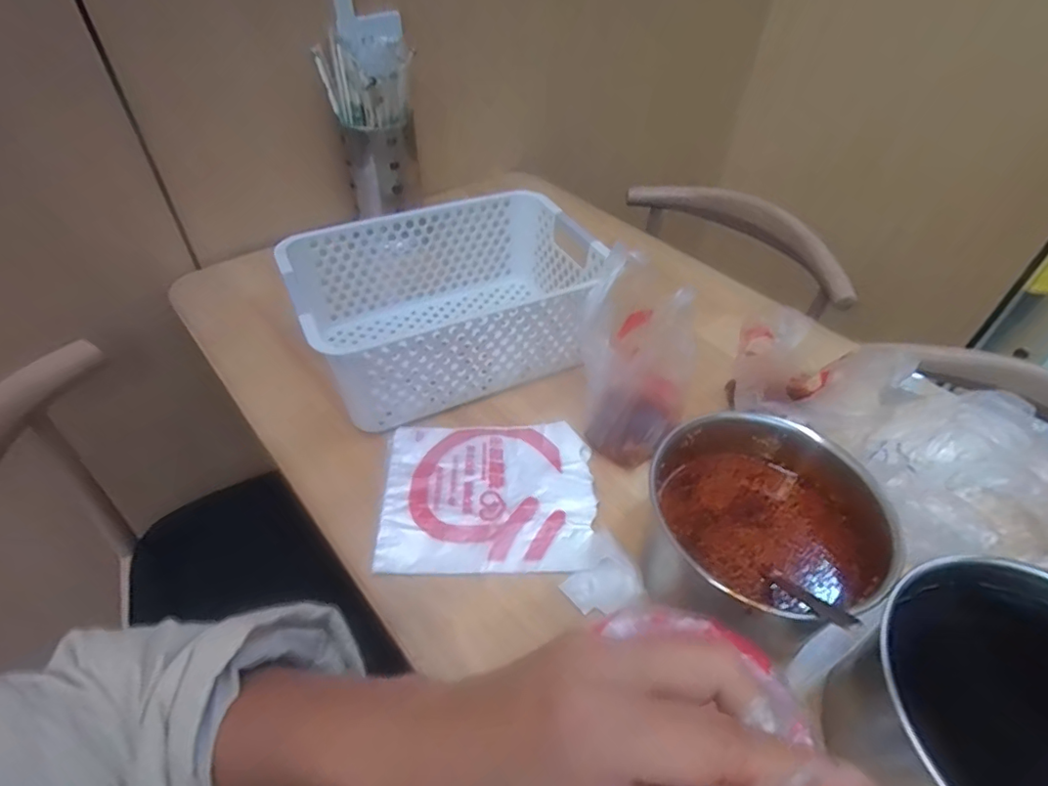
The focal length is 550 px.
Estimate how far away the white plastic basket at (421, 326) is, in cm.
58.2
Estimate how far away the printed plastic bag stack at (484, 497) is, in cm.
48.4
